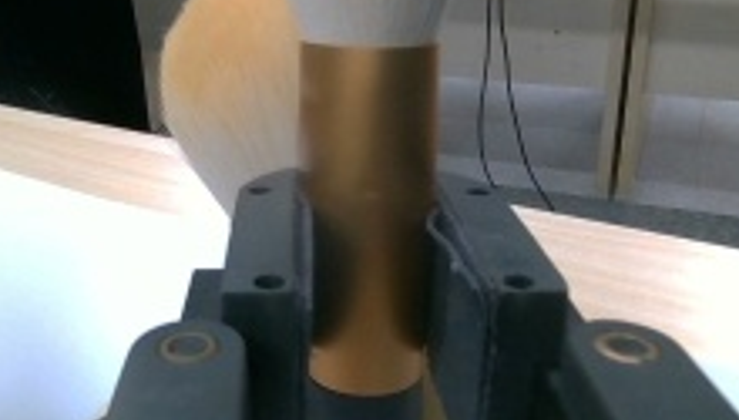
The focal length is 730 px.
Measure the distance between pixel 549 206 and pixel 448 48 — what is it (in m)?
0.376

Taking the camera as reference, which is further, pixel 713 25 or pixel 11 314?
pixel 713 25

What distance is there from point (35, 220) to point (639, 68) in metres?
1.204

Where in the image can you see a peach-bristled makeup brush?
[371, 38]

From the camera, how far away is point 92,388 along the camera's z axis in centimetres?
28.4

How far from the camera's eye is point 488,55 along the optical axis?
1432 mm

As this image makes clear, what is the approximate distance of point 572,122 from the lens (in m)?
1.465

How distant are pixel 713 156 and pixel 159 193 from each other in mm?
1248

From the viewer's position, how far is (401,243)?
0.304 ft

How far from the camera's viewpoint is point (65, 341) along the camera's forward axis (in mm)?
306

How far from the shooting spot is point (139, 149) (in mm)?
489

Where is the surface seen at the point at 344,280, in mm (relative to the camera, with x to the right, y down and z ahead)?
(-3, 9, 92)

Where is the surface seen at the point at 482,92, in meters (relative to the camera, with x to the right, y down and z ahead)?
(0.220, -0.236, 1.481)

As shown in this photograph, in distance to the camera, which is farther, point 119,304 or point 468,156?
point 468,156

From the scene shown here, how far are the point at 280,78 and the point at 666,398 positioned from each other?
7.2cm

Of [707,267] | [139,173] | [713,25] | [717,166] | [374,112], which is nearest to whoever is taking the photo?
[374,112]

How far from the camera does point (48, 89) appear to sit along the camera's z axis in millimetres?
1468

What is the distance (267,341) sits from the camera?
0.074m
